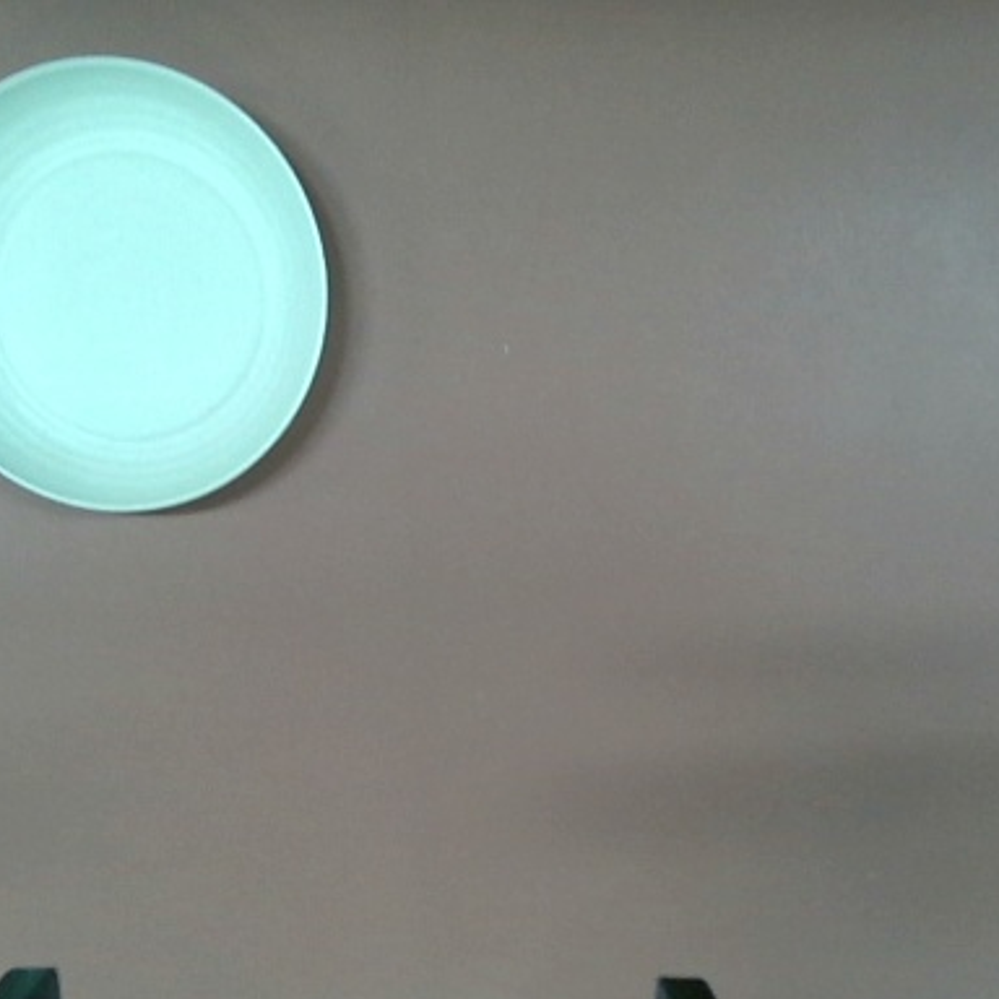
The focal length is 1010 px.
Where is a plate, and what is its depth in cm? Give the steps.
Location: (110, 271)
Edges: (111, 58), (111, 511)
Apparent size = 511 − 58 = 453 px
Actual size ≈ 22.9 cm
Depth = focal length × actual size ÷ apparent size = 1010 × 22.9 ÷ 453 = 51.1 cm
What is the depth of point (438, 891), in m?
0.609
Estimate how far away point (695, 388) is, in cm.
55.2
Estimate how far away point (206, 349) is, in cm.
54.8
